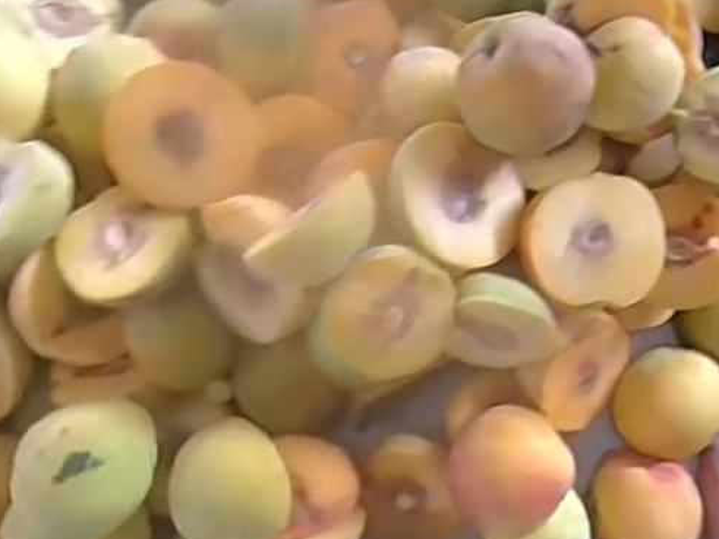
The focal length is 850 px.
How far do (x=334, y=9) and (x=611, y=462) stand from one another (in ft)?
0.880

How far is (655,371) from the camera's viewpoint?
420 millimetres

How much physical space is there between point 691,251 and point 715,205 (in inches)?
0.99

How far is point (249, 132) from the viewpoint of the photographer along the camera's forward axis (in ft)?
1.338

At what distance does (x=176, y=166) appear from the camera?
0.410 meters

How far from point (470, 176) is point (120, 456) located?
0.631 ft

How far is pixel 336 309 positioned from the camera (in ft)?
1.180

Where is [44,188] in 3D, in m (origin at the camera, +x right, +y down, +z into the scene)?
(-0.135, -0.036, 0.400)

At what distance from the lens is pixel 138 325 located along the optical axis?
1.367 feet

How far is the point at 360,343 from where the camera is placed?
36.7 cm

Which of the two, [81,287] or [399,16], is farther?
[399,16]

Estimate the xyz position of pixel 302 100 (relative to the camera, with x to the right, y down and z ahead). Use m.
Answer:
(-0.027, -0.084, 0.430)

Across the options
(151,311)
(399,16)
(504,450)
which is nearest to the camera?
(504,450)

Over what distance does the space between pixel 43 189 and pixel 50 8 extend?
0.436 ft

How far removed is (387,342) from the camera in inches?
14.49

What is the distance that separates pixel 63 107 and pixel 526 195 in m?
0.226

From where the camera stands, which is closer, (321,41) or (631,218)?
(631,218)

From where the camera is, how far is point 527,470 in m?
0.376

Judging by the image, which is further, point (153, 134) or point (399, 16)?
point (399, 16)

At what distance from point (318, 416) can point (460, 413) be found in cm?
7.2

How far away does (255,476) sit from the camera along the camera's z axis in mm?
380

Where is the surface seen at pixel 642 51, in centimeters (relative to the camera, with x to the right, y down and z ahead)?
(12.6, -9.8, 36.3)

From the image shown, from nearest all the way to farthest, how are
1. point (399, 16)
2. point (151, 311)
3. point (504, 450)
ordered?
point (504, 450) < point (151, 311) < point (399, 16)
